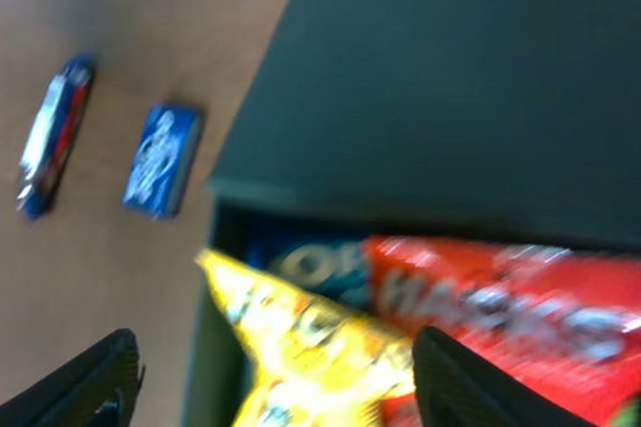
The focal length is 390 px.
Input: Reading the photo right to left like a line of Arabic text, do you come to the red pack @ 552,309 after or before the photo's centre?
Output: before
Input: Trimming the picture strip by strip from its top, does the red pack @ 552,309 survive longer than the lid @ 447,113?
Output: yes
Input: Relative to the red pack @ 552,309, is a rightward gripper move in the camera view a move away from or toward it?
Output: toward
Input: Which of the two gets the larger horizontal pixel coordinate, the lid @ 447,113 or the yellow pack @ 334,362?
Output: the lid
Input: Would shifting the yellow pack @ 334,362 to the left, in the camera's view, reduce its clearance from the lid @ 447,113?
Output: no
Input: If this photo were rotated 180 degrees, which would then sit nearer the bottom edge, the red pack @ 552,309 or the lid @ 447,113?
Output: the lid
